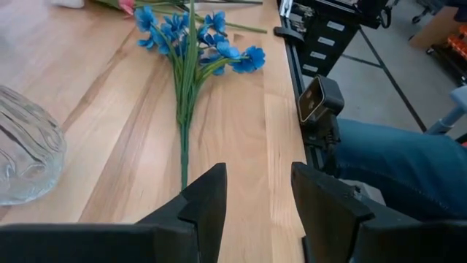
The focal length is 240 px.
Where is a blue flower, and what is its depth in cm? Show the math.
Pixel: (144, 17)
Edge pixels: (137, 23), (153, 15)
Span in pixels = √((153 − 137)² + (23 − 15)²) = 18 px
Real span ≈ 2.4 cm
Distance from the camera = focal length × real span / span in pixels = 240 × 2.4 / 18 = 32.0 cm
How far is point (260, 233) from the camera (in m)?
0.194
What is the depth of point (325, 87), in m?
0.258
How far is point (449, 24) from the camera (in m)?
3.014
